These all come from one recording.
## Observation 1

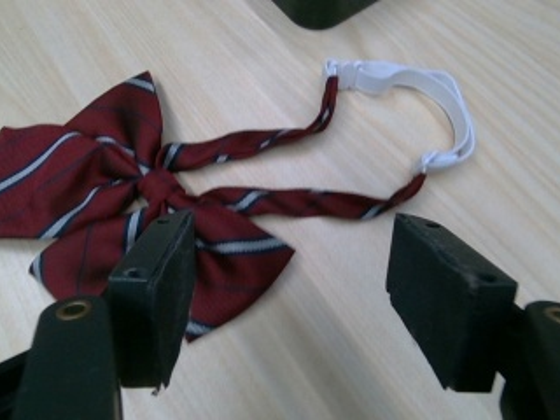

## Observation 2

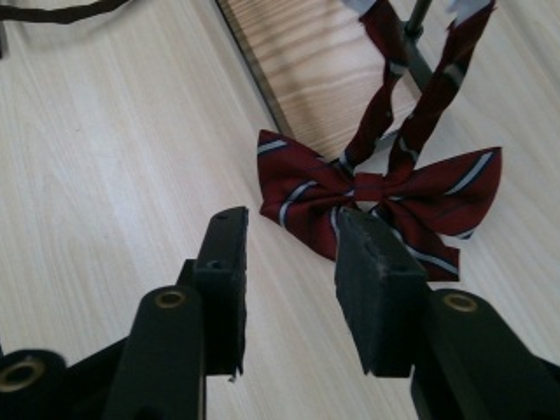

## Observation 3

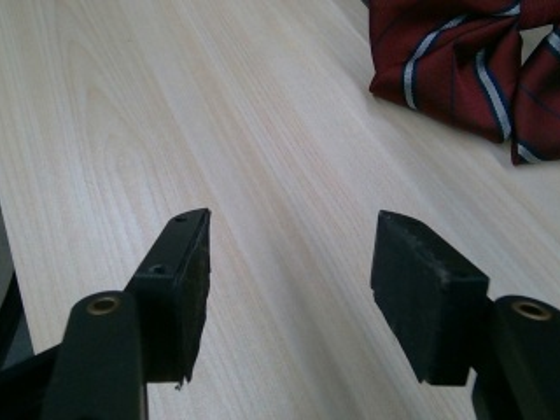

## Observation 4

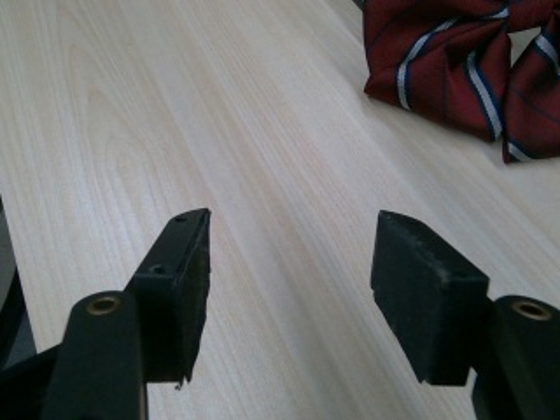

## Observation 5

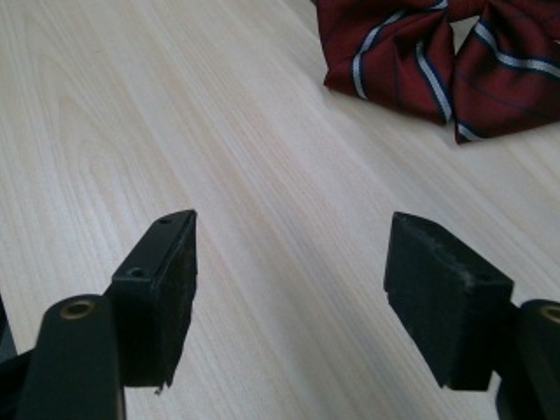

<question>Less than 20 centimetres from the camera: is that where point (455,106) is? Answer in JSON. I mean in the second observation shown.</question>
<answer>{"value": false}</answer>
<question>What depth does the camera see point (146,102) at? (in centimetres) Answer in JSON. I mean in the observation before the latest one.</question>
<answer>{"value_cm": 21.3}</answer>
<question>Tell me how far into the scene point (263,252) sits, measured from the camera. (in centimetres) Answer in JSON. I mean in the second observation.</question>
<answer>{"value_cm": 25.0}</answer>
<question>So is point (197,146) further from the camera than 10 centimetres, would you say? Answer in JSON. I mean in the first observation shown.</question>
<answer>{"value": true}</answer>
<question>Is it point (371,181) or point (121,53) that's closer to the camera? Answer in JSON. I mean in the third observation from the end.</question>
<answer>{"value": "point (371,181)"}</answer>
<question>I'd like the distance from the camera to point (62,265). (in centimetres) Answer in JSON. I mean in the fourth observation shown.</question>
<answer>{"value_cm": 18.5}</answer>
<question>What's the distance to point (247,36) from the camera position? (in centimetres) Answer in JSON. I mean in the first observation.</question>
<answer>{"value_cm": 21.0}</answer>
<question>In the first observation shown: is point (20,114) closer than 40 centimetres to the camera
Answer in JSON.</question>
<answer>{"value": true}</answer>
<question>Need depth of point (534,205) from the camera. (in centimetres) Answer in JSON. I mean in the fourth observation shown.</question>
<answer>{"value_cm": 17.4}</answer>
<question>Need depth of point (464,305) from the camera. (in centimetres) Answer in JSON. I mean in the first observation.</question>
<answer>{"value_cm": 7.3}</answer>
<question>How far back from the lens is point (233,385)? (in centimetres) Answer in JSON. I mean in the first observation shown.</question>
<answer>{"value_cm": 15.2}</answer>
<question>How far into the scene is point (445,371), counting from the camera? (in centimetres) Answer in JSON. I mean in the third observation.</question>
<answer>{"value_cm": 7.6}</answer>
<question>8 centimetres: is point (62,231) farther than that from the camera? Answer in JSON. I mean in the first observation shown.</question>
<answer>{"value": true}</answer>
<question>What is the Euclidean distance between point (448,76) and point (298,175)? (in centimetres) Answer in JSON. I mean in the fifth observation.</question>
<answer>{"value_cm": 8.4}</answer>
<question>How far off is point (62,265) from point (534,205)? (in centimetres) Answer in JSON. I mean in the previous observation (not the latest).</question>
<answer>{"value_cm": 22.4}</answer>
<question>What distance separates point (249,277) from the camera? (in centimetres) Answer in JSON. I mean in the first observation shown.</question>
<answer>{"value_cm": 15.7}</answer>
